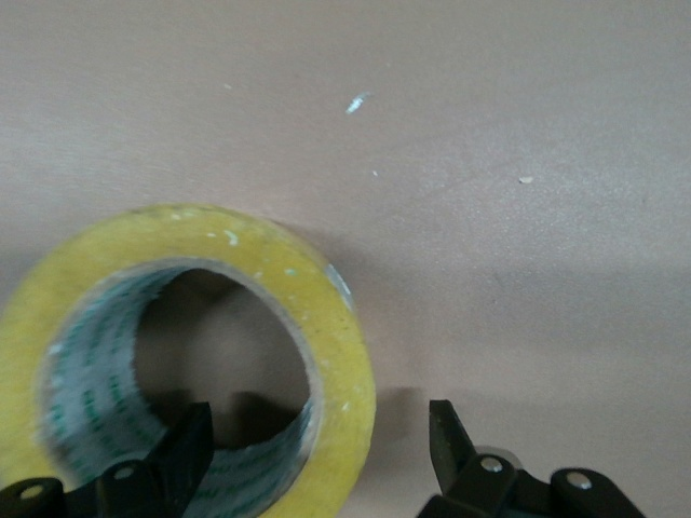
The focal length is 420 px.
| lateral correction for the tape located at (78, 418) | left |
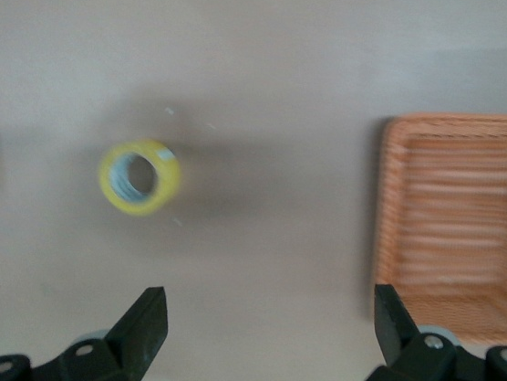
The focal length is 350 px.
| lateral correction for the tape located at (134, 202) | left |
